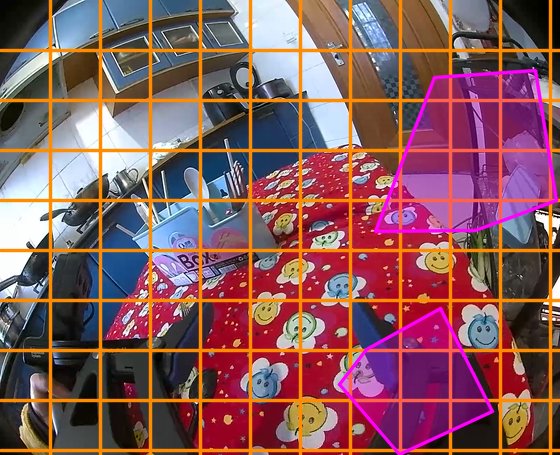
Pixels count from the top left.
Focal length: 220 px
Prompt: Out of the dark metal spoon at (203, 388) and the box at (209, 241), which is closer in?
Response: That would be the dark metal spoon.

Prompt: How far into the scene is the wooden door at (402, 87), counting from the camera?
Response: About 88.5 cm.

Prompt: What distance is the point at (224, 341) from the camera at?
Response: I'd estimate 18.8 cm.

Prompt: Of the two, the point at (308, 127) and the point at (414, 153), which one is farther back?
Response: The point at (308, 127) is farther.

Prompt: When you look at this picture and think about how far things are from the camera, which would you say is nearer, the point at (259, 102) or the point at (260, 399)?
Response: Closer: the point at (260, 399)

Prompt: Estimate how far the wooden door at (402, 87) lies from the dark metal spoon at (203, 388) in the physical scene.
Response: Somewhere around 152.8 cm.

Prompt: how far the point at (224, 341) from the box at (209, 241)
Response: 12.4 cm

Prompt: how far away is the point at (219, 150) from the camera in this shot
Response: I'd estimate 92.8 cm.

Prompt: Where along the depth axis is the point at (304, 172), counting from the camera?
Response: 44.0 cm, roughly.

